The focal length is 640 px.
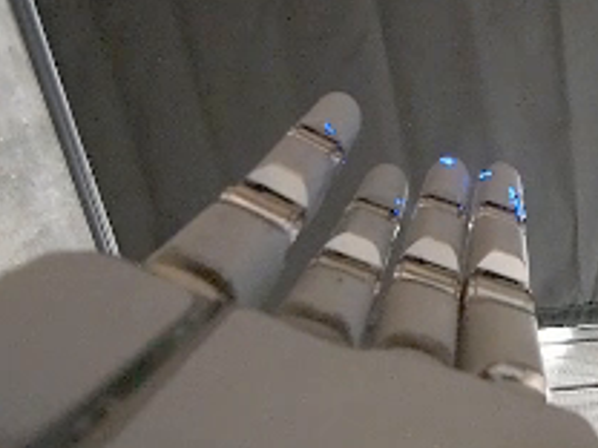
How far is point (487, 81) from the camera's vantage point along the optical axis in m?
0.710

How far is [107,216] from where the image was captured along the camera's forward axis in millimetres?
929

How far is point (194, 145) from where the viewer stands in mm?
853

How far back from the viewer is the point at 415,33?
714 millimetres

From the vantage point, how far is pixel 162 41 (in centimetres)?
80.9

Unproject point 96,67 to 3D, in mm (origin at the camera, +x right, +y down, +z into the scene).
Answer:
(-213, -168, 846)

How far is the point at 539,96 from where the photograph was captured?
698 mm

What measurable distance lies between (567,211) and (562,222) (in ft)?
0.054

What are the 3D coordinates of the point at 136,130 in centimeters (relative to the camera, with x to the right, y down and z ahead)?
(-17.6, -10.4, 86.7)

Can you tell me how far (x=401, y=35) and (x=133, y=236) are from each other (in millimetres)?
427

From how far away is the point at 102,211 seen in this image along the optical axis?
921mm

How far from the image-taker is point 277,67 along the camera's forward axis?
0.779 metres

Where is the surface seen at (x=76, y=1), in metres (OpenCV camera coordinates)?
(-0.226, -0.229, 0.820)

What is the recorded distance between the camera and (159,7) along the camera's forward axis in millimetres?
793
